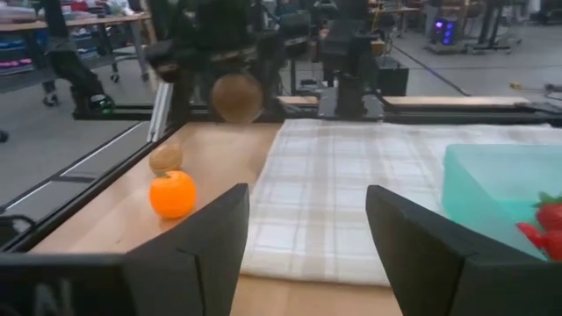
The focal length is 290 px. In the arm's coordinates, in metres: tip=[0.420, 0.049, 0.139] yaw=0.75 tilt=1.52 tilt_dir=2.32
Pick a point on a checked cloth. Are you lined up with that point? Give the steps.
Checked cloth: at (332, 157)
Going straight down, the gripper lands: below the picture
Error right in the picture ≈ 0.065 m
Error up in the picture ≈ 0.310 m
Picture right, in the arm's axes = (cos(yaw), sin(yaw)) = (cos(0.75), sin(0.75)) = (0.732, 0.682)
Picture up, in the arm's axes = (-sin(yaw), cos(yaw)) = (-0.682, 0.732)
Move = error right * picture right + error up * picture up = 0.065 * (0.732, 0.682) + 0.310 * (-0.682, 0.732) = (-0.164, 0.271) m
Goal = tip + move = (0.420, 0.049) + (-0.164, 0.271) = (0.256, 0.320) m
Length of the move = sqrt((-0.164)^2 + 0.271^2) = 0.317 m
Lined up (within 0.02 m)? 0.317 >= 0.02, so no
